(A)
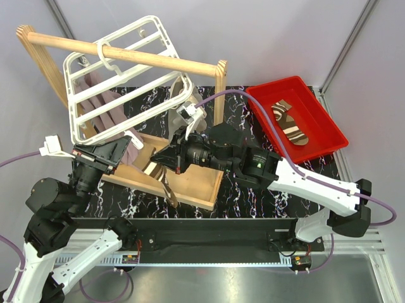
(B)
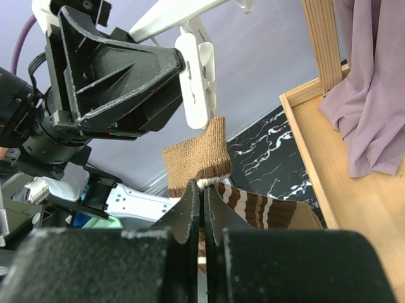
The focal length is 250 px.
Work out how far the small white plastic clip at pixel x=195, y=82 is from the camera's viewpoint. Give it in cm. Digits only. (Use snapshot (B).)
13.6

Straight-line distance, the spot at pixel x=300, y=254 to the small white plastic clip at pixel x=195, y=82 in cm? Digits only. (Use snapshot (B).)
11.8

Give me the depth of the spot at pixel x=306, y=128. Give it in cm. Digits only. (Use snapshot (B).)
59.7

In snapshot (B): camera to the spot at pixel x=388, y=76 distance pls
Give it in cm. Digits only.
40.7

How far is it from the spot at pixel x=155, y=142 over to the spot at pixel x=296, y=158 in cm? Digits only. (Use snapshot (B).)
38.9

